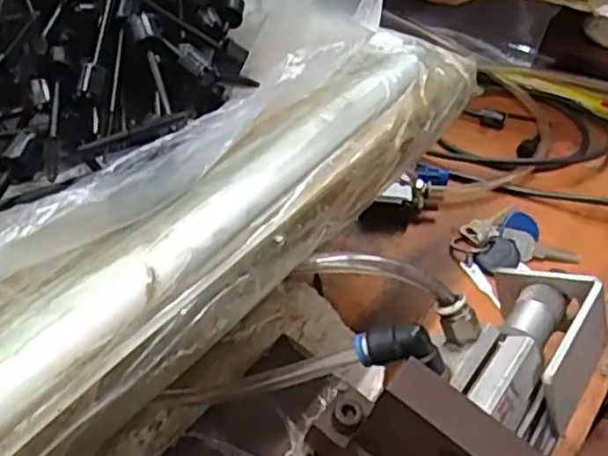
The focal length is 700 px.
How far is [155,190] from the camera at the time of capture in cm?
27.7

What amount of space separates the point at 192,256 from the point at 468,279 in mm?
259

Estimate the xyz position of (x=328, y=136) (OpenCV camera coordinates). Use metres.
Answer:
(0.011, -0.041, 0.312)

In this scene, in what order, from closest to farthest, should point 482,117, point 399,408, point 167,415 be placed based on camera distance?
point 399,408, point 167,415, point 482,117

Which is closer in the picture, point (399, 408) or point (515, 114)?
point (399, 408)

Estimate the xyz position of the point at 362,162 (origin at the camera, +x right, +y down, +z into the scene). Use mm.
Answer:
(26, -29, 310)

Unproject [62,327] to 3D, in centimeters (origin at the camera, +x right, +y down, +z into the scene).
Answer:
(-7.3, 3.0, 21.5)

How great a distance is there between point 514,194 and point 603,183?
0.274ft

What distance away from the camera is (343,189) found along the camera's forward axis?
11.93 inches

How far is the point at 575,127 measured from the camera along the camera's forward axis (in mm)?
636

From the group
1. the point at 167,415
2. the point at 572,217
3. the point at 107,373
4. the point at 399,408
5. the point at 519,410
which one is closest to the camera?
the point at 107,373

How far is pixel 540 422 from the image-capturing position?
0.294 metres

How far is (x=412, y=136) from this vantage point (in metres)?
0.343

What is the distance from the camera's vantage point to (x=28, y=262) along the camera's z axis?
261mm

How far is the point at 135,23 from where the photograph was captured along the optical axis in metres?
0.326

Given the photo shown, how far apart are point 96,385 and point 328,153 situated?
0.472 ft

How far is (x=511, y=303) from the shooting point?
1.189 feet

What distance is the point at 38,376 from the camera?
20.4cm

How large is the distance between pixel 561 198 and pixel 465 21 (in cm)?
25.3

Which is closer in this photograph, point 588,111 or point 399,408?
point 399,408

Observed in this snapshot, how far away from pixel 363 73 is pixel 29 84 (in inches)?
6.29

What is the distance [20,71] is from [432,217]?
12.02 inches

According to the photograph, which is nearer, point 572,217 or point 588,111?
point 572,217
